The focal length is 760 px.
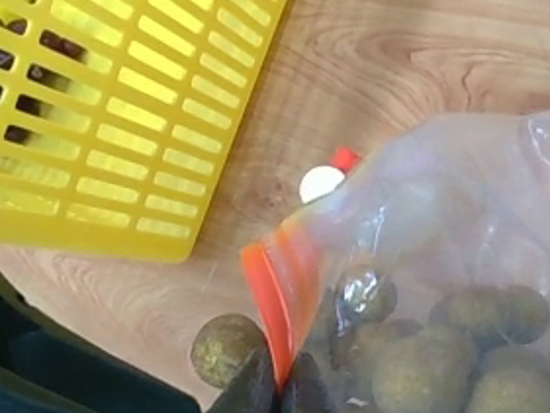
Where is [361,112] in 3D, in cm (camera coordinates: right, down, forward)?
(5.0, -5.3, 44.2)

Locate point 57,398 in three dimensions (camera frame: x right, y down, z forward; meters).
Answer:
(-0.067, 0.059, 0.233)

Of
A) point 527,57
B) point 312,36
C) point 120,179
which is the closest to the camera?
point 527,57

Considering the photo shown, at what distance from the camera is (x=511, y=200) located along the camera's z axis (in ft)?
1.095

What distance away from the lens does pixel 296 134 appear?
0.470m

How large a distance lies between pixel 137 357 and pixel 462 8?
298 mm

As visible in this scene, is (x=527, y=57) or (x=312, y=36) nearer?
(x=527, y=57)

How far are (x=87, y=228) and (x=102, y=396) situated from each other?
155 millimetres

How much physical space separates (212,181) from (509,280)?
0.731 ft

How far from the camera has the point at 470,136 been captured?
366 mm

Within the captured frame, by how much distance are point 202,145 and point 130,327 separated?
13.9 cm

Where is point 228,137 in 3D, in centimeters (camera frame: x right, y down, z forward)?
(-2.9, -4.2, 48.1)

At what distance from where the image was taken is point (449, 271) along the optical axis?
1.024 feet

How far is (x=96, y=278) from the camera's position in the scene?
556mm

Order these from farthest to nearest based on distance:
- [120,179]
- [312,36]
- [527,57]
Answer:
[312,36]
[120,179]
[527,57]

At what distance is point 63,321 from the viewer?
22.40 inches

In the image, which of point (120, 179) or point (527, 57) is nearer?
point (527, 57)

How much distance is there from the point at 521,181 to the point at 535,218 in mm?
21

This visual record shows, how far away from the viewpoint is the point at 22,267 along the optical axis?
0.621 m

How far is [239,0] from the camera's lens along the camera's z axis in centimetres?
46.5

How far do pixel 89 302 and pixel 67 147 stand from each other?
118 millimetres

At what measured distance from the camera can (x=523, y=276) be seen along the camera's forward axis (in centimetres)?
31.3
